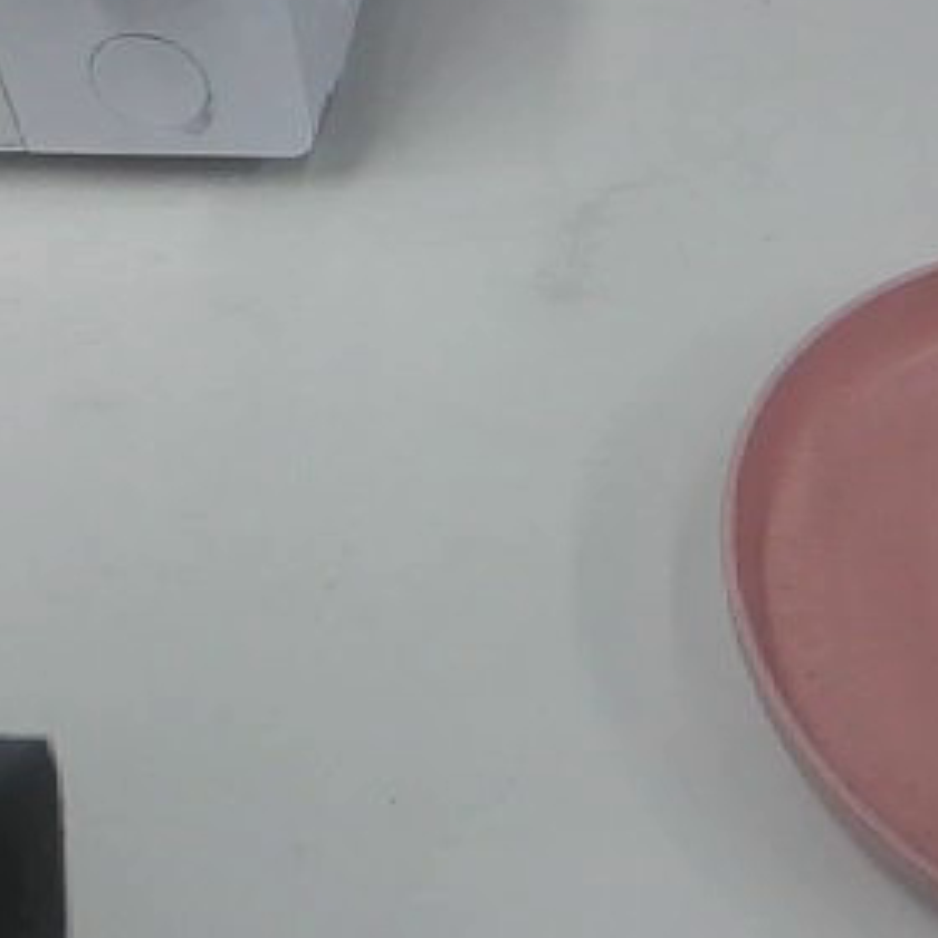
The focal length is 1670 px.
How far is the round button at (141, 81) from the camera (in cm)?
50.0
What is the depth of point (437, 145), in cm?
55.3
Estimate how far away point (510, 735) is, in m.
0.399
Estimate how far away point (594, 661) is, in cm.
41.2
